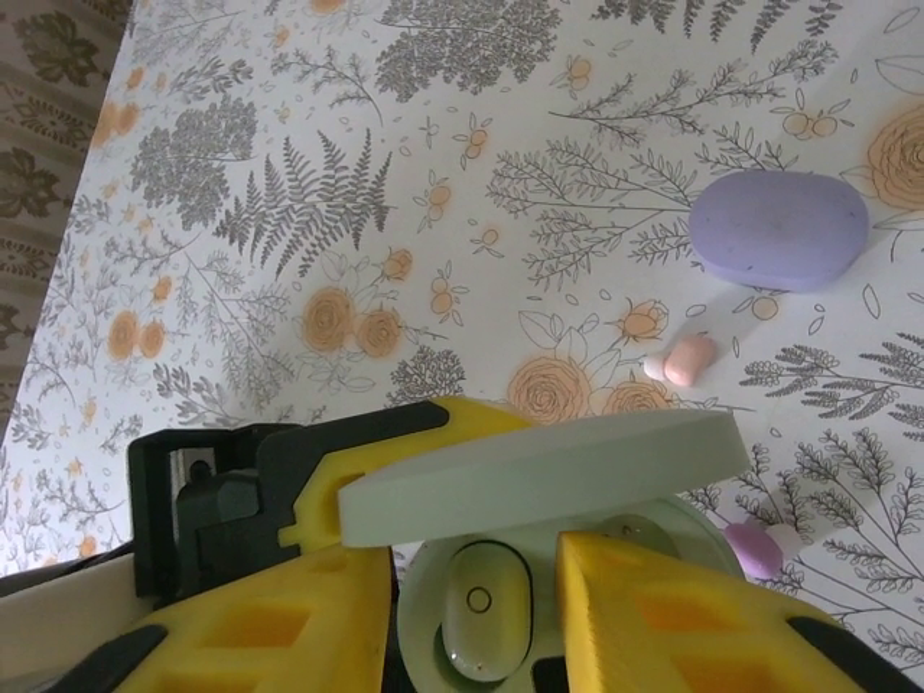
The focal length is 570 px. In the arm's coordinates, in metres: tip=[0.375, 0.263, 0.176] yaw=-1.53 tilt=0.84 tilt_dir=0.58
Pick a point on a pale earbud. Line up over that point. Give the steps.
Pale earbud: pixel (485, 612)
Where the gripper would land: (474, 560)
Error right in the image ≈ 0.002 m
Error up in the image ≈ -0.008 m
Image right, in the arm's axes = (cos(yaw), sin(yaw)) = (cos(-1.53), sin(-1.53)) = (0.041, -0.999)
Image up, in the arm's axes = (-sin(yaw), cos(yaw)) = (0.999, 0.041)
Move = error right · image right + error up · image up = 0.002 · (0.041, -0.999) + (-0.008) · (0.999, 0.041) = (-0.008, -0.002) m
New position = tip + move = (0.375, 0.263) + (-0.008, -0.002) = (0.367, 0.261) m
Distance to move = √((-0.008)² + (-0.002)²) = 0.008 m
Lined up to begin with (within 0.02 m)? 0.008 < 0.02, so yes
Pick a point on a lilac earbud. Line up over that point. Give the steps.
Lilac earbud: pixel (758, 549)
Where the gripper would land: (474, 560)
Error right in the image ≈ 0.034 m
Error up in the image ≈ -0.010 m
Image right, in the arm's axes = (cos(yaw), sin(yaw)) = (cos(-1.53), sin(-1.53)) = (0.041, -0.999)
Image up, in the arm's axes = (-sin(yaw), cos(yaw)) = (0.999, 0.041)
Move = error right · image right + error up · image up = 0.034 · (0.041, -0.999) + (-0.010) · (0.999, 0.041) = (-0.009, -0.034) m
New position = tip + move = (0.375, 0.263) + (-0.009, -0.034) = (0.366, 0.229) m
Distance to move = √((-0.009)² + (-0.034)²) = 0.035 m
Lined up to begin with (within 0.02 m)? 0.035 ≥ 0.02, so no
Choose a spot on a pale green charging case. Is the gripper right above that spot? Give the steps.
Pale green charging case: pixel (656, 513)
Where the gripper would land: (474, 560)
Error right in the image ≈ 0.027 m
Error up in the image ≈ 0.008 m
Image right, in the arm's axes = (cos(yaw), sin(yaw)) = (cos(-1.53), sin(-1.53)) = (0.041, -0.999)
Image up, in the arm's axes = (-sin(yaw), cos(yaw)) = (0.999, 0.041)
Move = error right · image right + error up · image up = 0.027 · (0.041, -0.999) + 0.008 · (0.999, 0.041) = (0.009, -0.027) m
New position = tip + move = (0.375, 0.263) + (0.009, -0.027) = (0.384, 0.236) m
Distance to move = √(0.009² + (-0.027)²) = 0.028 m
Lined up (within 0.02 m)? 0.028 ≥ 0.02, so no
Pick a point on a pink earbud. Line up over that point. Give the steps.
Pink earbud: pixel (690, 361)
Where the gripper would land: (474, 560)
Error right in the image ≈ 0.018 m
Error up in the image ≈ 0.059 m
Image right, in the arm's axes = (cos(yaw), sin(yaw)) = (cos(-1.53), sin(-1.53)) = (0.041, -0.999)
Image up, in the arm's axes = (-sin(yaw), cos(yaw)) = (0.999, 0.041)
Move = error right · image right + error up · image up = 0.018 · (0.041, -0.999) + 0.059 · (0.999, 0.041) = (0.060, -0.016) m
New position = tip + move = (0.375, 0.263) + (0.060, -0.016) = (0.435, 0.247) m
Distance to move = √(0.060² + (-0.016)²) = 0.062 m
Lined up to begin with (within 0.02 m)? 0.062 ≥ 0.02, so no
